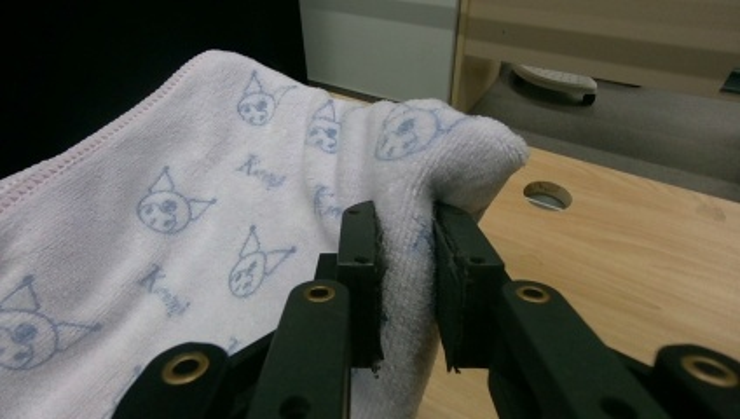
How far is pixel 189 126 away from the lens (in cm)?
16.3

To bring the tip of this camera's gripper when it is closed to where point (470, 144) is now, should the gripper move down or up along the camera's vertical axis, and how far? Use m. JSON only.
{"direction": "up", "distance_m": 0.022}

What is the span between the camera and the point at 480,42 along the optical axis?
1.356m

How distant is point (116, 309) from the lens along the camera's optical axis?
0.115 m

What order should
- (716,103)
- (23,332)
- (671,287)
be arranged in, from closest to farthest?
(23,332), (671,287), (716,103)

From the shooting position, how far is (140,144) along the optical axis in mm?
152

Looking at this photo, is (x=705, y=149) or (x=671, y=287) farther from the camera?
(x=705, y=149)

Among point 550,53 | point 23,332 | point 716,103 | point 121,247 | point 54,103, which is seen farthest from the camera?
point 716,103

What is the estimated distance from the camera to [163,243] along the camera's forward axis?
5.20 inches

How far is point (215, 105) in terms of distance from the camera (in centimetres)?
16.8

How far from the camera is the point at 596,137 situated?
59.37 inches

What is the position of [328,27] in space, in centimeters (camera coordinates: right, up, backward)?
(-16.4, 73.9, -153.4)

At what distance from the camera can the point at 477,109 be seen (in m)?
1.714

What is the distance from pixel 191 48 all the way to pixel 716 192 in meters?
1.732

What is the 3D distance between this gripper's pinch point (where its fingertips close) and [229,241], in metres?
0.058

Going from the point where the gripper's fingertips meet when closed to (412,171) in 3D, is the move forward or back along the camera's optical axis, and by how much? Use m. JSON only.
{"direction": "back", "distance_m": 0.020}

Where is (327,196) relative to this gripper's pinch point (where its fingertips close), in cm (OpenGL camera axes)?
(-2.2, 1.1, -1.0)

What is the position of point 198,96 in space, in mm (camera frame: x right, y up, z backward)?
(-76, 50, -168)

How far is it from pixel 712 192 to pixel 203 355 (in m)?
1.664

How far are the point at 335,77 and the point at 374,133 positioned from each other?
1.671 meters

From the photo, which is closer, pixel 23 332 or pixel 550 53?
pixel 23 332

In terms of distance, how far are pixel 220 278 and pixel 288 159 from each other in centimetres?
5.4

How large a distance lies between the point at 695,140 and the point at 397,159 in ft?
6.170

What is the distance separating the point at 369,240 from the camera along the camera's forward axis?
83mm

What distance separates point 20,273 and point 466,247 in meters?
0.129

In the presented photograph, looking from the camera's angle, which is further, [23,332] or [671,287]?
[671,287]

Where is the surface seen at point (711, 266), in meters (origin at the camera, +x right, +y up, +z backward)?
(0.301, -0.050, -0.331)
